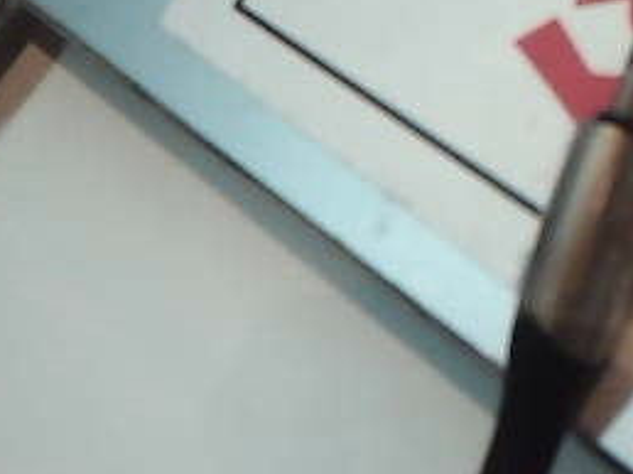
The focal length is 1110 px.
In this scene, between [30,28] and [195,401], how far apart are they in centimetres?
7.0

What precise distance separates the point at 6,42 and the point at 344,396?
0.086 metres

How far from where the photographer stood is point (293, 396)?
5.30 inches

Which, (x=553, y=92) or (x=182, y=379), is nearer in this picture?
(x=553, y=92)

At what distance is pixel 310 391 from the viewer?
0.134 metres

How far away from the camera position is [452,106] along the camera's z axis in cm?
10.9

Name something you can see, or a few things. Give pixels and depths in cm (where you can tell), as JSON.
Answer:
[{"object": "table", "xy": [153, 364], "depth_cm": 14.5}, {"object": "charging cable", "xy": [619, 205]}]

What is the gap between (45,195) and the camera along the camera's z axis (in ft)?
0.535

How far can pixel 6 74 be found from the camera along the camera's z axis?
0.574 ft

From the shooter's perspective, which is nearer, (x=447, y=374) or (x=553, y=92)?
(x=553, y=92)

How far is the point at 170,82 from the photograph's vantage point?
12.8 centimetres

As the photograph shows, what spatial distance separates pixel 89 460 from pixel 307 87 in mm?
59

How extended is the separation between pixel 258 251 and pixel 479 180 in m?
0.044

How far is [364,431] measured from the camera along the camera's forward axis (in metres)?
0.129

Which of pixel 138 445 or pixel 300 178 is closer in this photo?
pixel 300 178

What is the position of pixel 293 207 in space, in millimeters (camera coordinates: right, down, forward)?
(-2, -3, 117)

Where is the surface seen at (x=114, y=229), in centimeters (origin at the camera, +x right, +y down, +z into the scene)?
(-2.8, -0.1, 15.5)

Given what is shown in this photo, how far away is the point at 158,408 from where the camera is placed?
0.143m
